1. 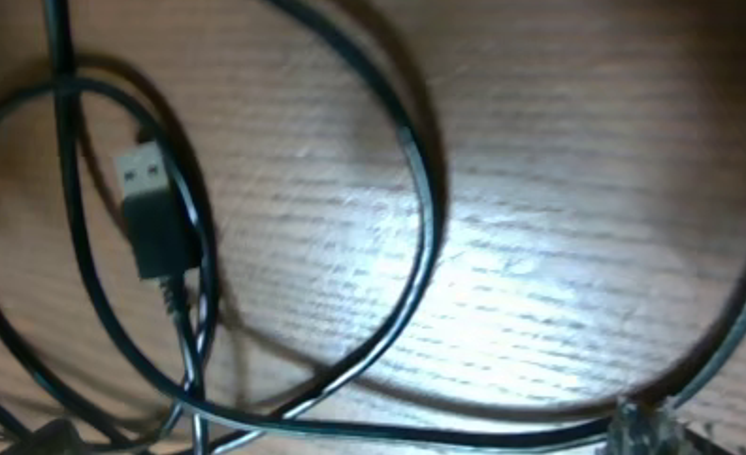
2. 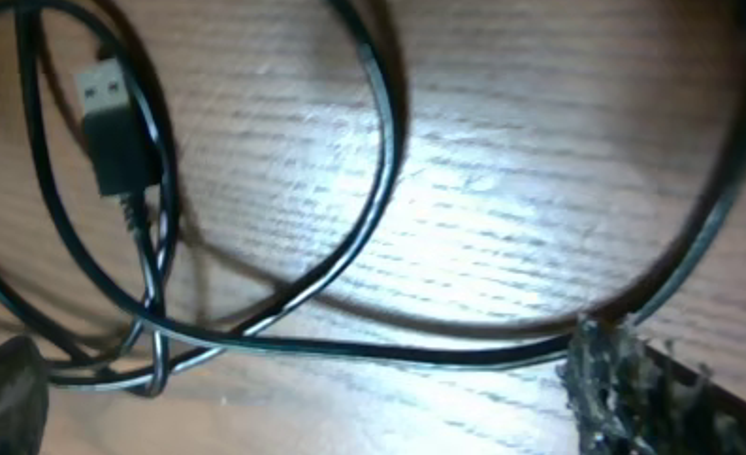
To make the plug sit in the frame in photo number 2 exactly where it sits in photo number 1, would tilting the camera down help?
no
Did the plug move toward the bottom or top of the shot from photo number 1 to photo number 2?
top
